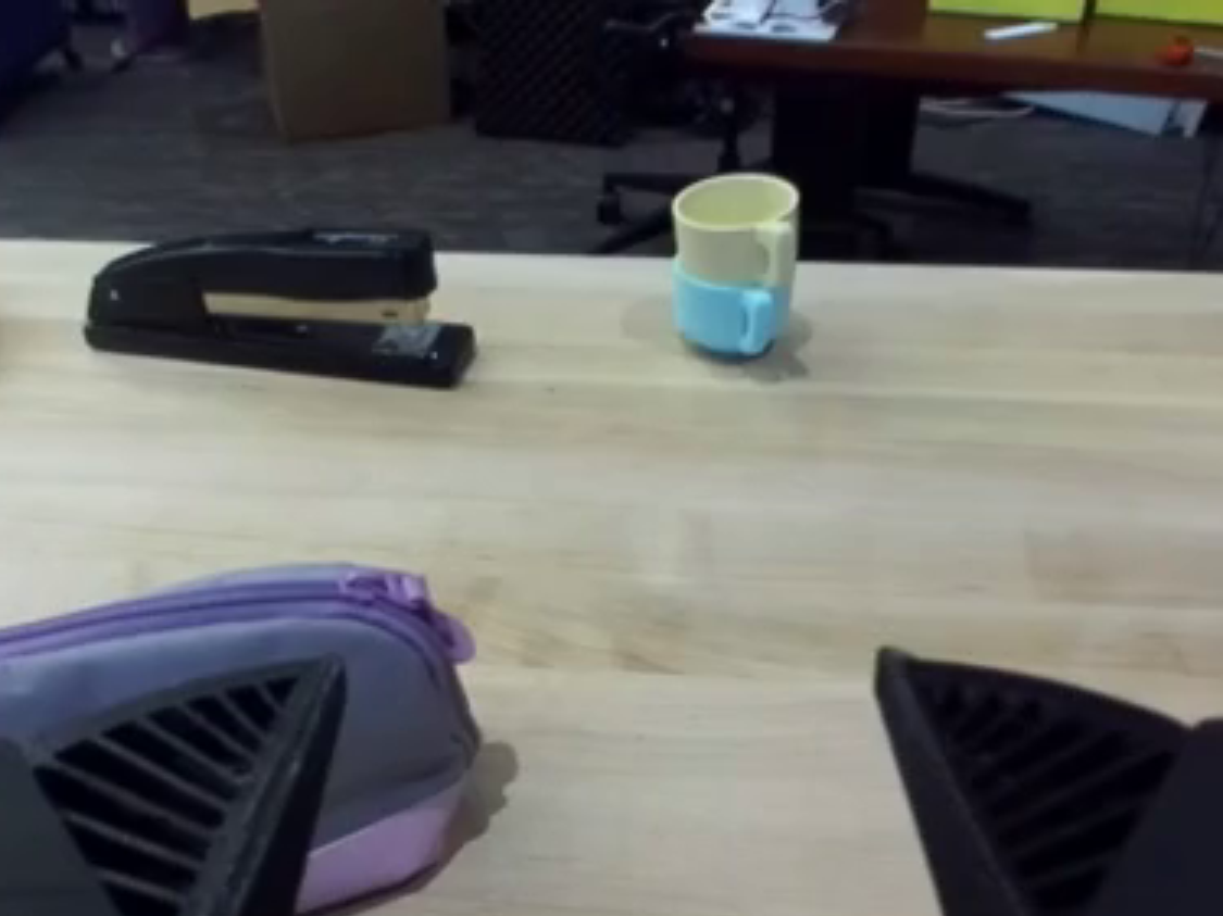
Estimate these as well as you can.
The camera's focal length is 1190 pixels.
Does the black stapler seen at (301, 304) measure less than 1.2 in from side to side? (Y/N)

N

